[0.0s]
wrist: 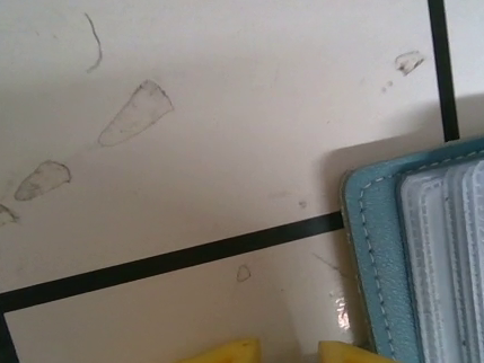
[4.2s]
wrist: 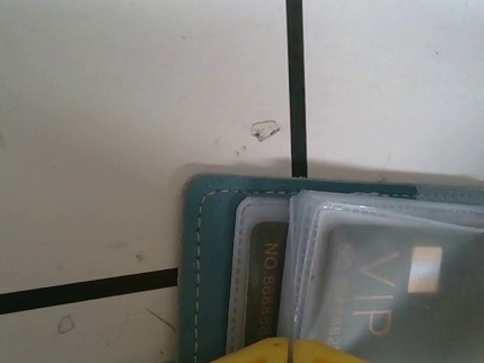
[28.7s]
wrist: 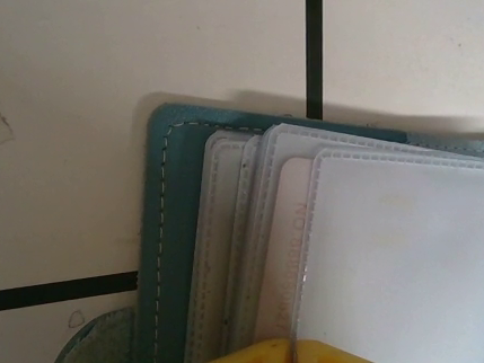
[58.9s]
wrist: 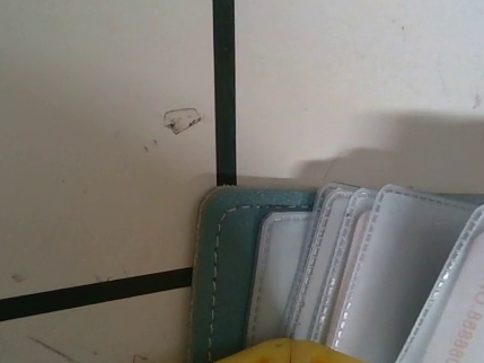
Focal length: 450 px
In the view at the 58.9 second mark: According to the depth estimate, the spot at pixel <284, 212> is 8.7 centimetres from the camera.
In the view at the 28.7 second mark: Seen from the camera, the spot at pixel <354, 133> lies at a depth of 10.0 centimetres.
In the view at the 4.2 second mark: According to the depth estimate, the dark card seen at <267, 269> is 9.7 centimetres from the camera.
